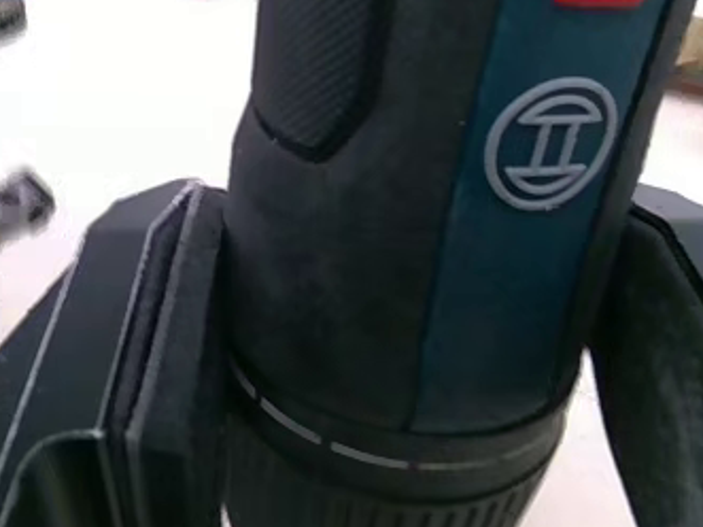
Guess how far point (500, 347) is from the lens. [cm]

Approximately 7.5 centimeters.

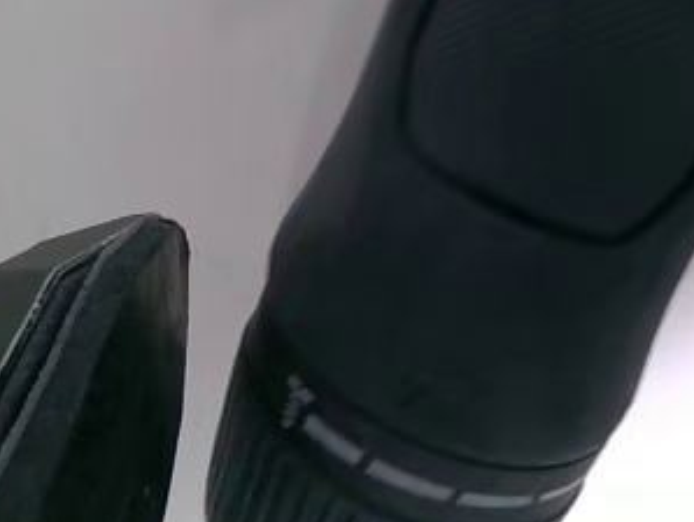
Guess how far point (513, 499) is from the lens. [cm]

Approximately 8.9 centimeters.

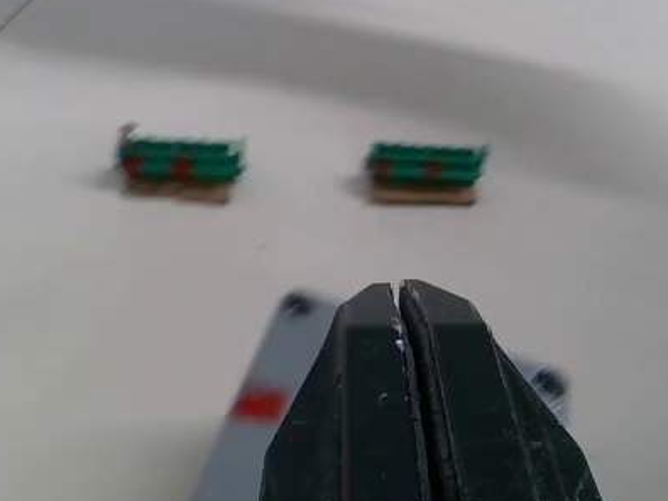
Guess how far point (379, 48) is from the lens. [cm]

Approximately 33.6 centimeters.

